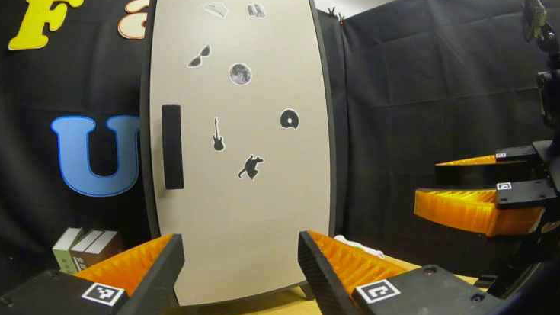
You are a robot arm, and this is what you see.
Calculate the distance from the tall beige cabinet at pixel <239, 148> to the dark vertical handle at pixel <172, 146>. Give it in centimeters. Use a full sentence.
In the real scene, the tall beige cabinet at pixel <239, 148> and the dark vertical handle at pixel <172, 146> are separated by 13.1 cm, point to point.

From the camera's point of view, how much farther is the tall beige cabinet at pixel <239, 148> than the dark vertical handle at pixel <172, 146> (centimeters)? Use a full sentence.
In this image, the tall beige cabinet at pixel <239, 148> is behind the dark vertical handle at pixel <172, 146> by roughly 8.6 cm.

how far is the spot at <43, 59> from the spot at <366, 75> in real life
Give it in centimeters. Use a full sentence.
The spot at <43, 59> lies at a distance from the spot at <366, 75> of about 147.4 cm.

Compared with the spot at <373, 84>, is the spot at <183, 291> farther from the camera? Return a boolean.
False

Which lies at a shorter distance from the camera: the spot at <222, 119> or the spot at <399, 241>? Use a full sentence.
Measured from the camera, the closer of the spot at <222, 119> and the spot at <399, 241> is the spot at <222, 119>.

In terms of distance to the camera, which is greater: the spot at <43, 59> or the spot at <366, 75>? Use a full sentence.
Seen from the camera, of the spot at <43, 59> and the spot at <366, 75> the further one is the spot at <366, 75>.

